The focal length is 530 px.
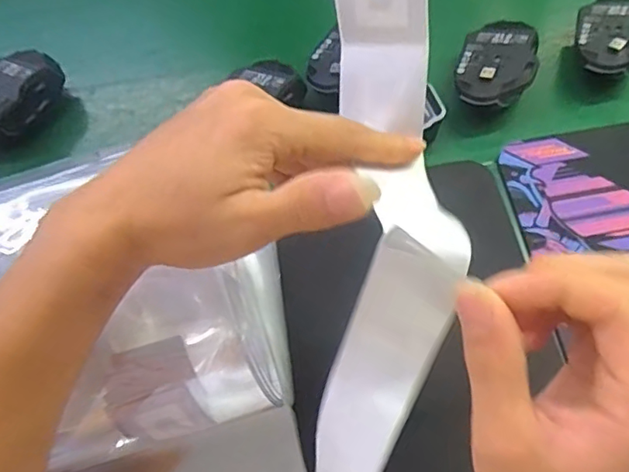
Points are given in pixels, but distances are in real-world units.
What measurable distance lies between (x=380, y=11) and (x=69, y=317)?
0.633 feet

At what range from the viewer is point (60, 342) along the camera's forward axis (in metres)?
0.24

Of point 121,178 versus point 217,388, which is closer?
point 121,178

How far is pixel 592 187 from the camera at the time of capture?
48.3cm

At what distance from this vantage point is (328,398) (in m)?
0.27

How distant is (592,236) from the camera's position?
1.507ft

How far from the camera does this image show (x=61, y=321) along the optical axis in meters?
0.23

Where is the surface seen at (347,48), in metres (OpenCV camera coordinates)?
(0.017, -0.087, 0.268)

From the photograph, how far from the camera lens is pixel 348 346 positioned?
261mm

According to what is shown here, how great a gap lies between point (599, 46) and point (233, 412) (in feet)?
1.61

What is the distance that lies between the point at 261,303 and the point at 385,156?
129mm

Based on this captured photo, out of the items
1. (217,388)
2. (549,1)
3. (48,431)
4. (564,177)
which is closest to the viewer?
(48,431)

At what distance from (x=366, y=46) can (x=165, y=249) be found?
0.440 feet

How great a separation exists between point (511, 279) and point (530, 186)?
1.112 feet

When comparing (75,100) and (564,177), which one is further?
(75,100)

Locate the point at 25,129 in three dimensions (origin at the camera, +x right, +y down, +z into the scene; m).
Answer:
(-0.271, -0.096, 0.548)

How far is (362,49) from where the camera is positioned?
266 millimetres

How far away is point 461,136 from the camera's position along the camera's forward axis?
53.9 cm

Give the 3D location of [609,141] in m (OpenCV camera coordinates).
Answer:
(0.291, -0.090, 0.517)

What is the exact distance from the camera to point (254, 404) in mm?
296

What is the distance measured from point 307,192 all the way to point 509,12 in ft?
2.51

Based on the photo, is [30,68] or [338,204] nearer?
[338,204]

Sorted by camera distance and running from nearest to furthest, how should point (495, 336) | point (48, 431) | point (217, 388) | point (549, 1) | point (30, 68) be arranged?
point (495, 336)
point (48, 431)
point (217, 388)
point (30, 68)
point (549, 1)
